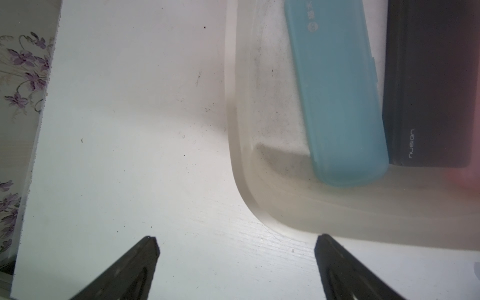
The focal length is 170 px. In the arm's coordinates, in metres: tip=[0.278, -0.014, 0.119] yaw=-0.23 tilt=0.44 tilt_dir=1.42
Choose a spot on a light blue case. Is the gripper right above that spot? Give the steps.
Light blue case: at (327, 24)
Spot straight below the gripper: (241, 189)
Offset right in the picture ~ 0.094 m
Offset up in the picture ~ 0.171 m
Picture right, in the arm's axes = (cos(yaw), sin(yaw)) = (cos(-0.23), sin(-0.23)) = (0.974, -0.228)
Picture up, in the arm's axes = (-sin(yaw), cos(yaw)) = (0.228, 0.974)
Move = offset right * picture right + offset up * picture up = 0.094 * (0.974, -0.228) + 0.171 * (0.228, 0.974) = (0.131, 0.145) m
New position = tip + move = (0.278, -0.014) + (0.131, 0.145) = (0.409, 0.131) m
Length of the move = sqrt(0.131**2 + 0.145**2) = 0.195 m
Lined up (within 0.02 m)? 0.195 >= 0.02, so no
